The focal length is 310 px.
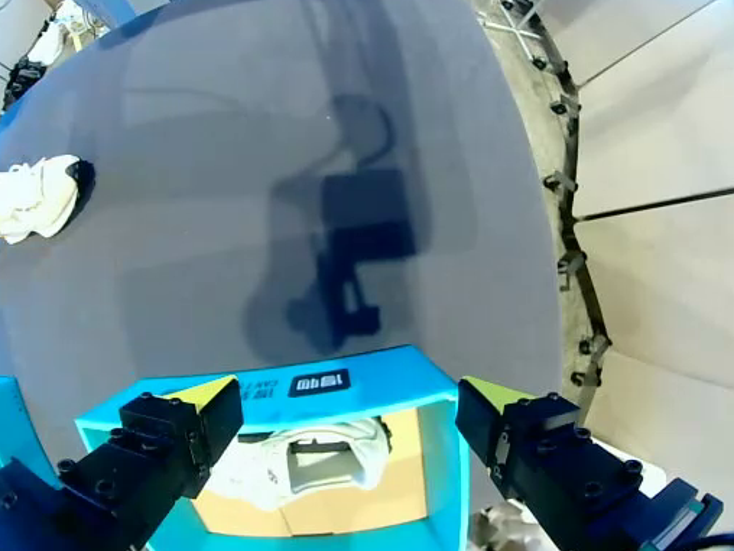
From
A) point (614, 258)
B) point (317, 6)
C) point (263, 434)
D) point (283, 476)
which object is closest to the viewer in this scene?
point (283, 476)

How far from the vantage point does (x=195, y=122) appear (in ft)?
1.036

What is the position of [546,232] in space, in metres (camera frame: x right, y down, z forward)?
(0.256, -0.059, 0.378)

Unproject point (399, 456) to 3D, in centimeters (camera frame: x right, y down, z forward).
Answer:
(4.5, 23.7, 35.0)

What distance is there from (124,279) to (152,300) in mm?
54

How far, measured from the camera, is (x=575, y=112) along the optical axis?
45.85 inches

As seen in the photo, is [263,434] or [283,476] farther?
[263,434]

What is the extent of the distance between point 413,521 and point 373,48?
2.290 ft

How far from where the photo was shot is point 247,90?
12.74 inches

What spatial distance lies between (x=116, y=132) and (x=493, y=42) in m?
1.743

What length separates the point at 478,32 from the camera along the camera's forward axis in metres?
0.364

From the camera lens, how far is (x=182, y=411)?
65 mm

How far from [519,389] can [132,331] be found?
1.757 feet

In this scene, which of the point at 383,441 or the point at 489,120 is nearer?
the point at 383,441

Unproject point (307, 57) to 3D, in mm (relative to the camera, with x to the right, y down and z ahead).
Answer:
(-78, -296, 332)

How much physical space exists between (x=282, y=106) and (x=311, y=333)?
0.281 meters

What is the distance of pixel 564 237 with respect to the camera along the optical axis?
4.008ft

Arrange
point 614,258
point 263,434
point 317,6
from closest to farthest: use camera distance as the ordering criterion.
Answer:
point 263,434 < point 317,6 < point 614,258

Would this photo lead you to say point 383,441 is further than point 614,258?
No

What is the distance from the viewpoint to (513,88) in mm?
1199

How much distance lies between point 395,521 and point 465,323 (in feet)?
1.057

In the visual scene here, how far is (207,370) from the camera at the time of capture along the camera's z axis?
325mm

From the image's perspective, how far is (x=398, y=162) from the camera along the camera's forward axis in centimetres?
34.9
